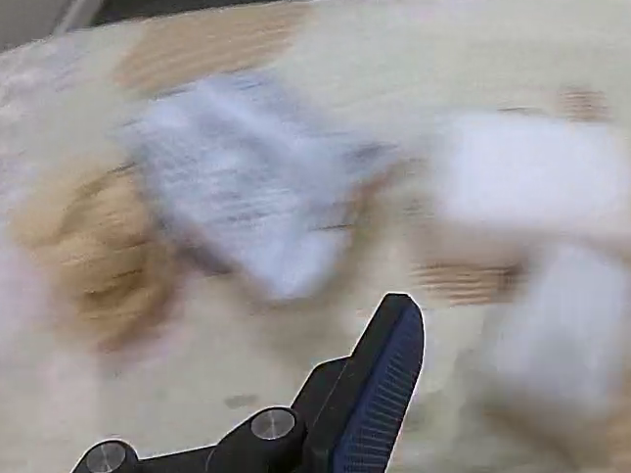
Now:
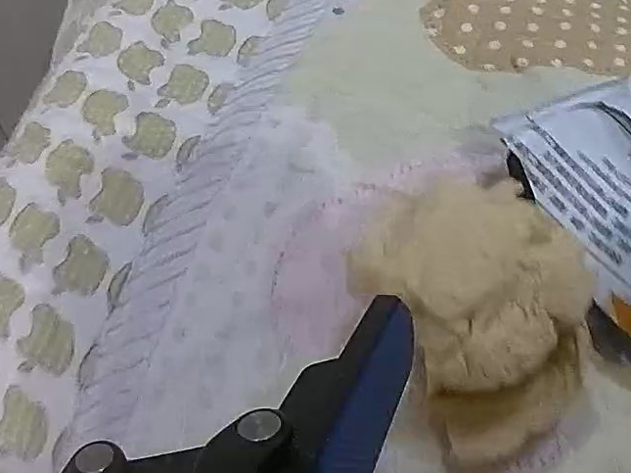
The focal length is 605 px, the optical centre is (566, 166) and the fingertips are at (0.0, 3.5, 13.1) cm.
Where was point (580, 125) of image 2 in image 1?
[164, 115]
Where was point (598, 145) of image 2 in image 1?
[173, 124]
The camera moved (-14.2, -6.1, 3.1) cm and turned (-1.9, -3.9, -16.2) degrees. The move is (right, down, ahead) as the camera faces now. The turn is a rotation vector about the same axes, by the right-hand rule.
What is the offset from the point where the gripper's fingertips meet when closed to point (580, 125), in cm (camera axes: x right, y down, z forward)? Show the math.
Same point in image 1: (164, 115)
Lens distortion: too large to triangulate
Depth: about 18.6 cm
Right of the camera = (x - centre x) * depth / focal length = (580 - 566) * 18.6 / 605 = 0.4 cm
Down from the camera = (y - centre y) * depth / focal length = (125 - 166) * 18.6 / 605 = -1.3 cm
From the fingertips = (right, down, depth) - fingertips = (0.4, -1.3, 18.6) - (0.0, 3.5, 13.1) = (0.4, -4.8, 5.5) cm
Would the fingertips close on that exact spot? no
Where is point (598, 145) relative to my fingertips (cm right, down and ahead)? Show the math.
Same point in image 1: (173, 124)
Lens distortion: too large to triangulate
Depth: about 18.4 cm
Right of the camera = (x - centre x) * depth / focal length = (598 - 566) * 18.4 / 605 = 1.0 cm
Down from the camera = (y - centre y) * depth / focal length = (145 - 166) * 18.4 / 605 = -0.6 cm
From the fingertips = (right, down, depth) - fingertips = (1.0, -0.6, 18.4) - (0.0, 3.5, 13.1) = (1.0, -4.1, 5.3) cm
Would the fingertips close on that exact spot? no
